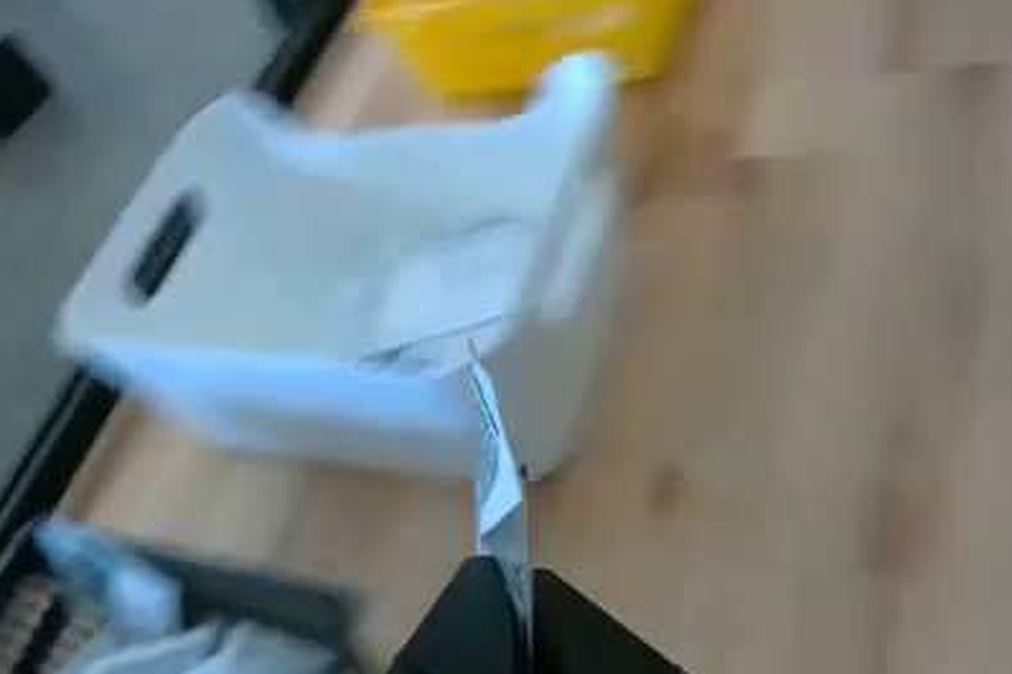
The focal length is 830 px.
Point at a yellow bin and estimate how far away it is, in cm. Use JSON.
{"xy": [502, 31], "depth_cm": 38.0}
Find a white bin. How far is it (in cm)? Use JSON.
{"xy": [364, 273], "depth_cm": 37.6}
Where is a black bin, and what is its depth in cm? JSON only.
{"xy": [176, 667], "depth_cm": 26.8}
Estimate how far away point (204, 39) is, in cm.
273.6
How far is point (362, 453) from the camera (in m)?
0.303
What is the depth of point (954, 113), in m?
0.306
